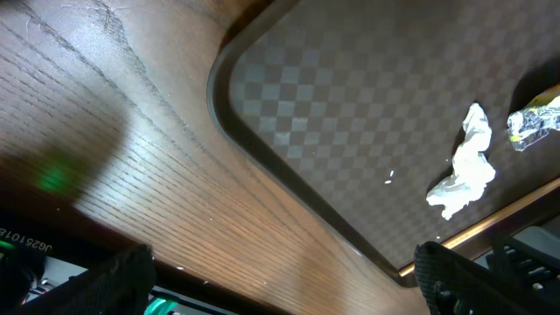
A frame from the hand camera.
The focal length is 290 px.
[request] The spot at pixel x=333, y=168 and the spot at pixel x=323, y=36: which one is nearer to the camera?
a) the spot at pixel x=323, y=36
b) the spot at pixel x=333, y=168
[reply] a
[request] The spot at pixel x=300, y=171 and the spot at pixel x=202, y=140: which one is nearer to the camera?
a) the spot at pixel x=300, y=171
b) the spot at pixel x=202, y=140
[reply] b
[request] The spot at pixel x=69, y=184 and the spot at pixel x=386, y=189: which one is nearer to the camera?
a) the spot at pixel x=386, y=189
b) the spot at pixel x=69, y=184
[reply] b
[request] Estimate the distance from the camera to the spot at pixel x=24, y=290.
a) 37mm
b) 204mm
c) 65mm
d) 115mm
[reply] b
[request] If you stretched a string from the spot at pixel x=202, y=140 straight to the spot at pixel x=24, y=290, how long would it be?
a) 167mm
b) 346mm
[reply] a
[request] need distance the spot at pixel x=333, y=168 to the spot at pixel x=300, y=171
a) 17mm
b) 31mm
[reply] b
